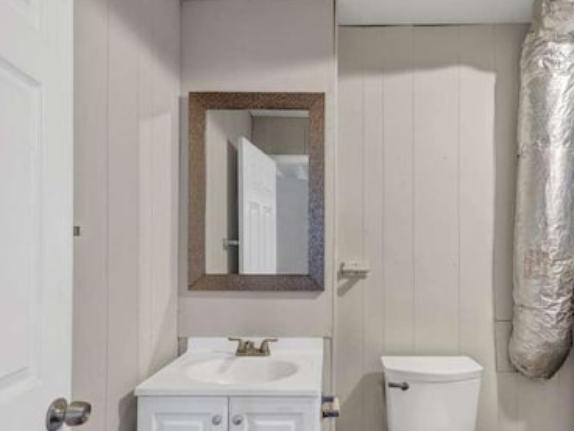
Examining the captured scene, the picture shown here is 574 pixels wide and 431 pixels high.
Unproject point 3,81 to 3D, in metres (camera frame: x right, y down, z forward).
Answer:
(-0.46, -0.22, 0.78)

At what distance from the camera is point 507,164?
1906mm

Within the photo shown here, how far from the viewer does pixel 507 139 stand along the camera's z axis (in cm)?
192

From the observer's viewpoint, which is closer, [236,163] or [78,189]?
[78,189]

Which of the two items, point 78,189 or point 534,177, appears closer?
point 78,189

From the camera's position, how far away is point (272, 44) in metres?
1.91

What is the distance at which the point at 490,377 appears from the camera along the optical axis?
6.09 feet

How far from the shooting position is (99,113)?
1287mm

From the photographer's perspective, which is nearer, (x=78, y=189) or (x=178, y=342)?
(x=78, y=189)

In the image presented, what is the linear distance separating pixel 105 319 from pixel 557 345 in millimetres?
1733

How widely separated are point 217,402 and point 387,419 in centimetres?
90

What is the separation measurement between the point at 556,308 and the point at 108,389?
169 centimetres

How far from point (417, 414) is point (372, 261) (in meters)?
0.69

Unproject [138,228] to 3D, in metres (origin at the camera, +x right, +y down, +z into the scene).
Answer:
(-0.49, 0.05, 1.51)

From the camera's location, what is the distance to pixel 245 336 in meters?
1.84

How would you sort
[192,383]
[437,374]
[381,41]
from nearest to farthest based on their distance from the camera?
[192,383] → [437,374] → [381,41]

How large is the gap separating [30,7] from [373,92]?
1470 mm

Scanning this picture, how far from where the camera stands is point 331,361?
71.1 inches

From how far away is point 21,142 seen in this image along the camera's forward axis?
0.81m

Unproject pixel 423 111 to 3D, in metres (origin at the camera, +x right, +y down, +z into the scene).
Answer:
(0.66, -0.49, 1.98)

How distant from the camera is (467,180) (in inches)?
76.2

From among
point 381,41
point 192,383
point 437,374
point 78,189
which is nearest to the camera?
point 78,189

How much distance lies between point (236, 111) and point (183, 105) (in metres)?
0.23
